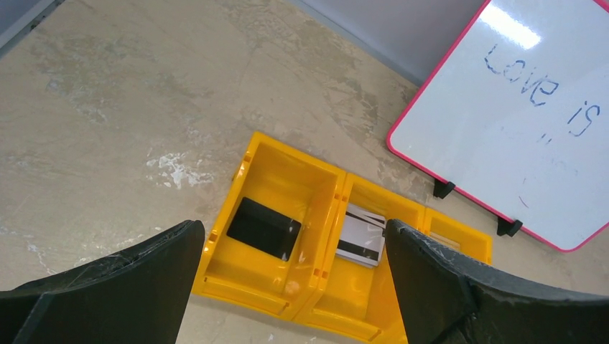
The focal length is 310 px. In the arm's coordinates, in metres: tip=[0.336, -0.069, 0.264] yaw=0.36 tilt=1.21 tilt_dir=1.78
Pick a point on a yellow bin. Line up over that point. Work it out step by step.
Yellow bin: pixel (288, 180)
Spot straight below the gripper: (224, 261)
Gap right in the picture ≈ 0.071 m
Gap up in the picture ≈ 0.107 m
Picture right, in the arm's axes = (cos(yaw), sin(yaw)) = (cos(0.36), sin(0.36)) = (0.936, 0.352)
Picture up, in the arm's axes = (-sin(yaw), cos(yaw)) = (-0.352, 0.936)
Move = gap right · picture right + gap up · picture up = 0.071 · (0.936, 0.352) + 0.107 · (-0.352, 0.936) = (0.029, 0.125) m
Target = tip + move = (0.336, -0.069) + (0.029, 0.125) = (0.365, 0.056) m
Distance to move = √(0.029² + 0.125²) = 0.128 m
Already lined up (within 0.02 m)? 0.128 ≥ 0.02, so no
